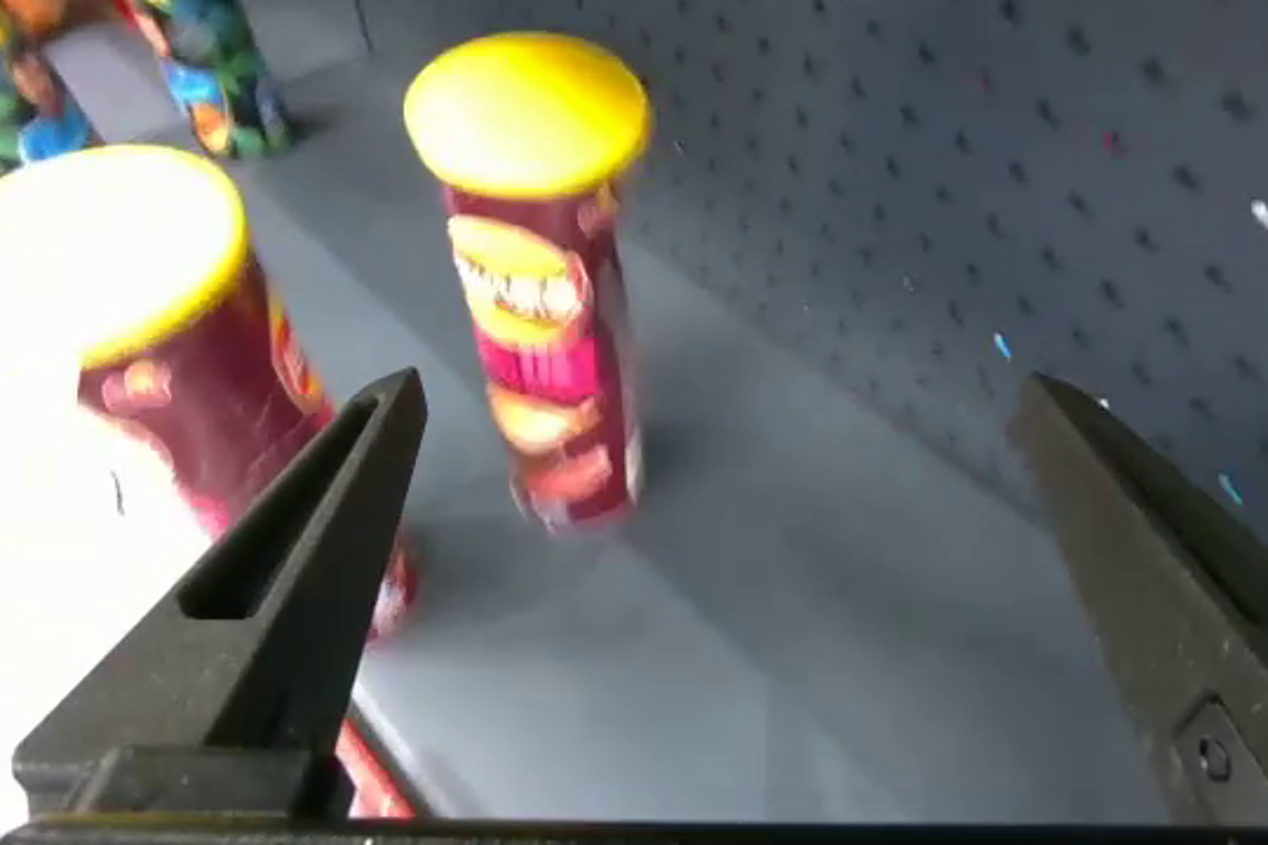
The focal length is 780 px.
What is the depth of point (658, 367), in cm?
43.6
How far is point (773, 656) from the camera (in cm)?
33.8
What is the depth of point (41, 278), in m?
0.181
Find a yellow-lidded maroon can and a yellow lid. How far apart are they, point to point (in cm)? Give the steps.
Yellow-lidded maroon can: pixel (109, 226), depth ≈ 18.9 cm
Yellow lid: pixel (527, 106), depth ≈ 22.5 cm
Difference in the image plane ≈ 10.6 cm
Depth difference = 22.5 - 18.9 = 3.6 cm
Total distance = √(difference in the image plane² + depth difference²) = √(10.6² + 3.6²) = 11.2 cm
